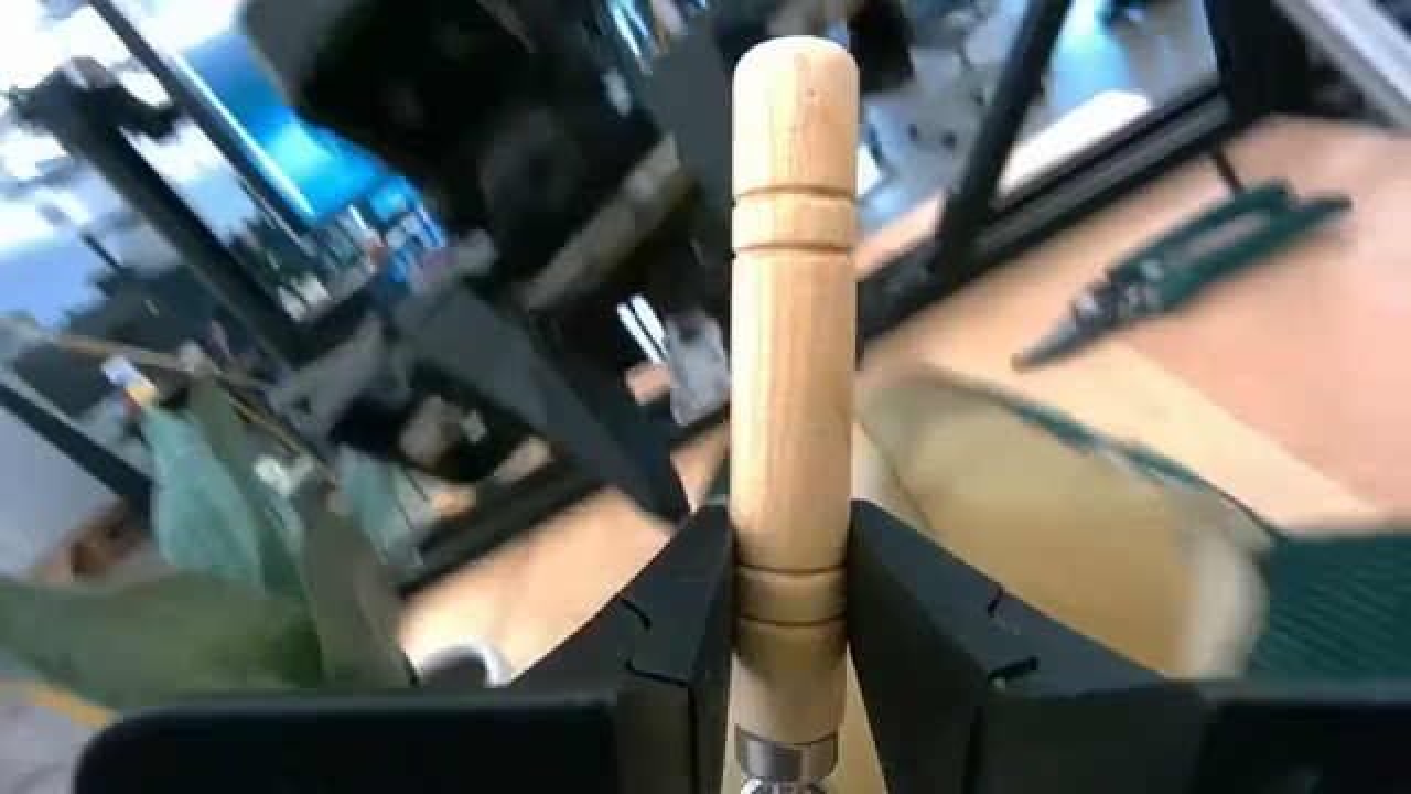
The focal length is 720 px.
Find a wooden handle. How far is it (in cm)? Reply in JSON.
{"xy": [796, 76], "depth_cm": 8.7}
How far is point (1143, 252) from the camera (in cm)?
39.3
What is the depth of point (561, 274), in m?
0.185
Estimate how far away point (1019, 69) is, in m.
0.437
